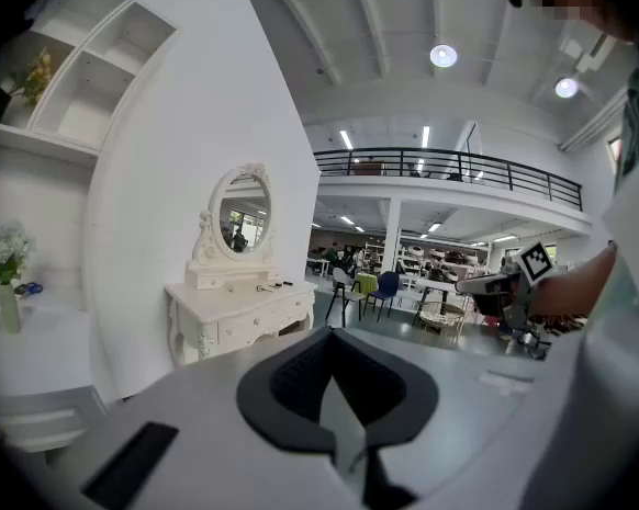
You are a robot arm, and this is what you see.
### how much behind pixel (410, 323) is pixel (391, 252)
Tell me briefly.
About 0.68 m.

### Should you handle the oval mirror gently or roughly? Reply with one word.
Gently

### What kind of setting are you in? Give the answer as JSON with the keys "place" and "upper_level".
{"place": "large indoor open-plan room", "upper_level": "balcony with a dark railing"}

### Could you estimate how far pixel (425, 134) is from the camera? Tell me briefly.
3.74 m from the camera.

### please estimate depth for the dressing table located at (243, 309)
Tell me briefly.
Roughly 0.72 m.

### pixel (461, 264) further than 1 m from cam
yes

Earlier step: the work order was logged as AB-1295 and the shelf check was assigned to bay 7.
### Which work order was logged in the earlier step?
Work order AB-1295

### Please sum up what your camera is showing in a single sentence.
Past the dark gripper in the foreground, there is an ornate white vanity with an oval mirror against a white wall, white shelves with flowers on the left, and a large open room with chairs, tables and a railed balcony, while a person's arm near a device with a black-and-white square marker is on the right.

